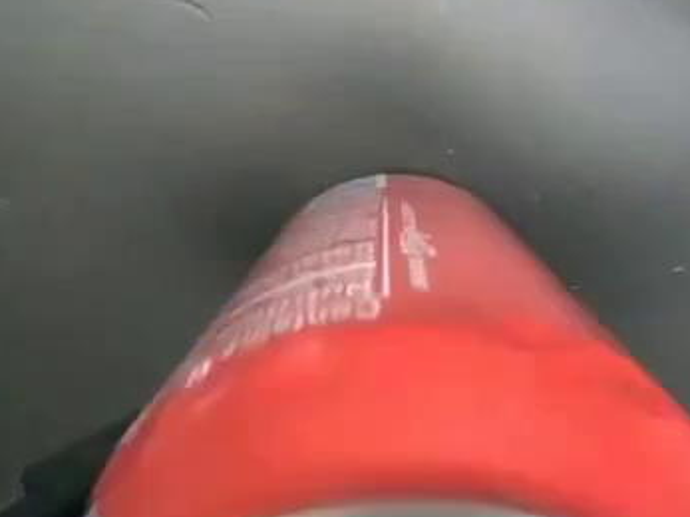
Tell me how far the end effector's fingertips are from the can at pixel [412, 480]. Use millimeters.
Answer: 60 mm.
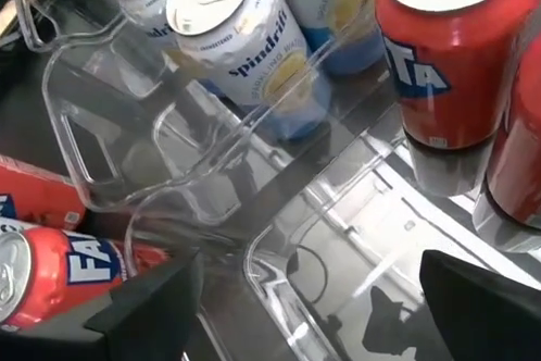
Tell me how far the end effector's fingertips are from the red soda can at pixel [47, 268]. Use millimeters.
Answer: 171 mm.
